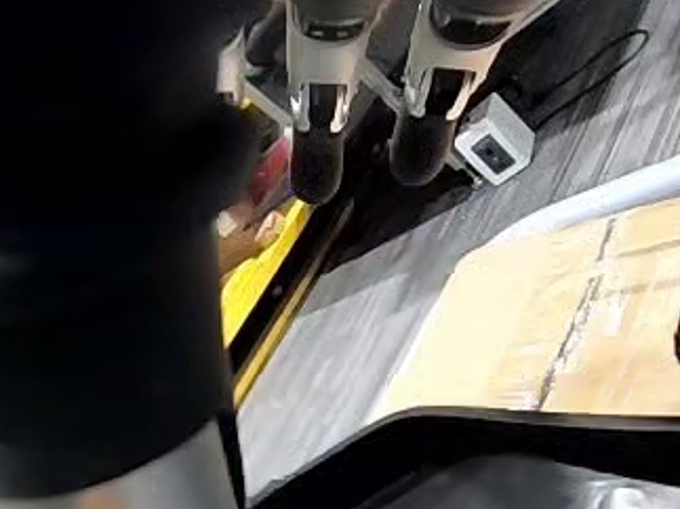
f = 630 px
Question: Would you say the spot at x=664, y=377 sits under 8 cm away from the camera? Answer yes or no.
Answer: no

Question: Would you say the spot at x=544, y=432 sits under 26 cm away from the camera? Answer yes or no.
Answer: yes

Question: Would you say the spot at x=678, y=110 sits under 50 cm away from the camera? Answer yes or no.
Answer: no

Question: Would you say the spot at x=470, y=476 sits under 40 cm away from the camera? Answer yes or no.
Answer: yes

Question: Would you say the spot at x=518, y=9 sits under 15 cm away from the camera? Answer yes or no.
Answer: yes

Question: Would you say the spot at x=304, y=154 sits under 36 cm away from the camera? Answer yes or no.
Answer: yes

